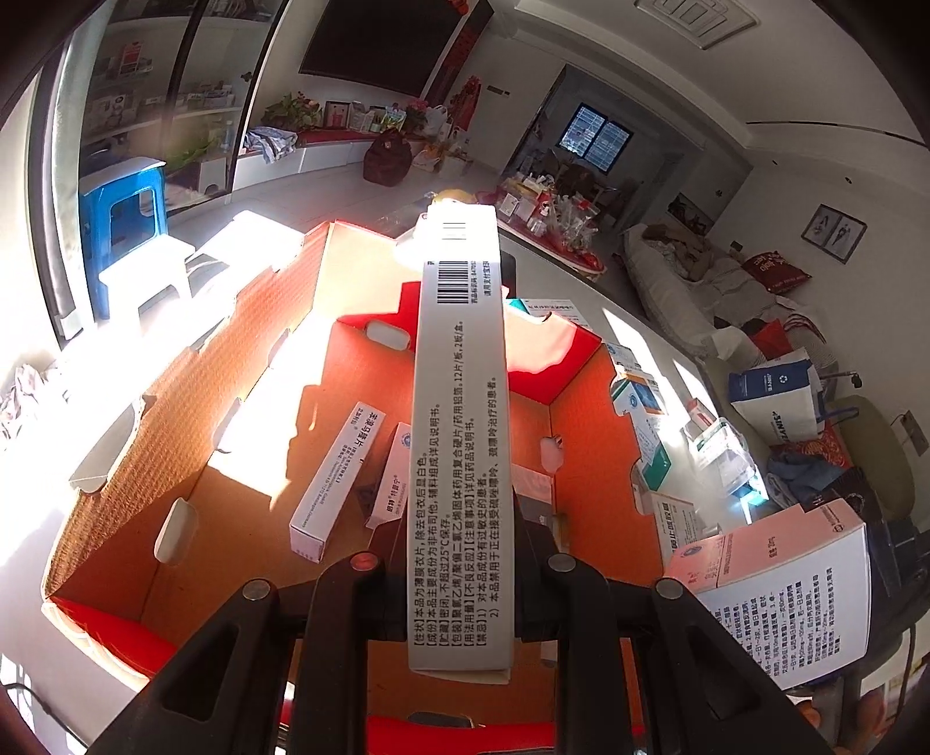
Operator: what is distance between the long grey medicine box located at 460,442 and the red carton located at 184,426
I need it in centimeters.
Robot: about 15.4 centimeters
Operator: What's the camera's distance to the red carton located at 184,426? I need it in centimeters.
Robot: about 14.3 centimeters
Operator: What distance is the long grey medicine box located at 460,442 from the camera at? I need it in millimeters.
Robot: about 82 millimeters
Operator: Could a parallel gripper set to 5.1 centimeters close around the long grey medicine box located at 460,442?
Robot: yes
